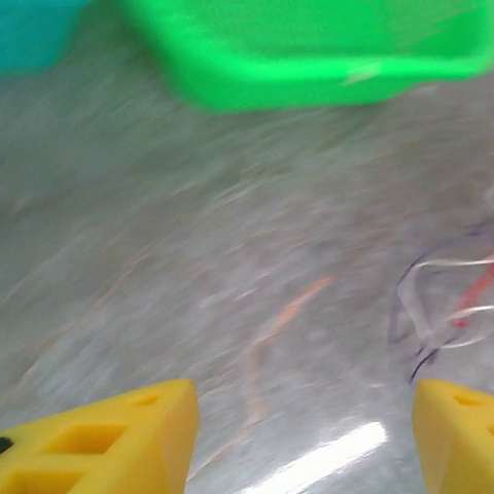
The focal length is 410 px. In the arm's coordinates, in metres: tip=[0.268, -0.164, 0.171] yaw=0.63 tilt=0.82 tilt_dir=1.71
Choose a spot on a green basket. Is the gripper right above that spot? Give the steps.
Green basket: at (237, 56)
Spot straight below the gripper: (181, 370)
Offset right in the image ~ 0.000 m
Offset up in the image ~ 0.150 m
Image right, in the arm's axes = (cos(yaw), sin(yaw)) = (cos(0.63), sin(0.63)) = (0.808, 0.589)
Image up, in the arm's axes = (-sin(yaw), cos(yaw)) = (-0.589, 0.808)
Move = offset right * image right + offset up * image up = 0.000 * (0.808, 0.589) + 0.150 * (-0.589, 0.808) = (-0.088, 0.121) m
Goal = tip + move = (0.268, -0.164) + (-0.088, 0.121) = (0.180, -0.043) m
Distance to move = sqrt((-0.088)**2 + 0.121**2) = 0.150 m
Lined up (within 0.02 m)? 0.150 >= 0.02, so no
